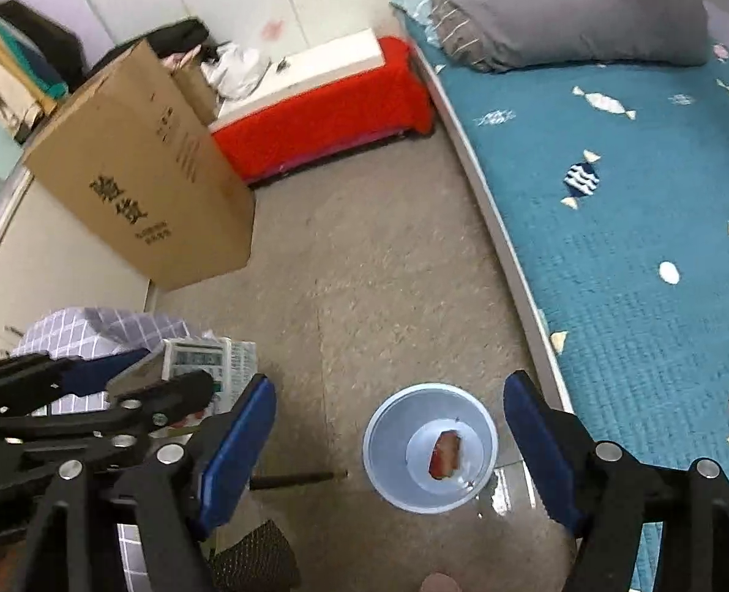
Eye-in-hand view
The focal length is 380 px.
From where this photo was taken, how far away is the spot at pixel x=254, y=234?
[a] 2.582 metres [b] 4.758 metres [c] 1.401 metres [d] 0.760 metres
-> [c] 1.401 metres
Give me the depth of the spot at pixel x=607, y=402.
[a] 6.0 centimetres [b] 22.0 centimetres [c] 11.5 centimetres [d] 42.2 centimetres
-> [d] 42.2 centimetres
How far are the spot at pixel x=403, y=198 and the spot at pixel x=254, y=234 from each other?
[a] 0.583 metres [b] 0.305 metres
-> [a] 0.583 metres
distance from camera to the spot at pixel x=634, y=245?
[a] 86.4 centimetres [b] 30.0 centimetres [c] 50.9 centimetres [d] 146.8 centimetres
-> [c] 50.9 centimetres
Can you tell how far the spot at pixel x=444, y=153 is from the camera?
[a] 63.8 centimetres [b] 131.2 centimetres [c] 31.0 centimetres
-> [b] 131.2 centimetres
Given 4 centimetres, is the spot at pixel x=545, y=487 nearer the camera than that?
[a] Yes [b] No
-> [b] No
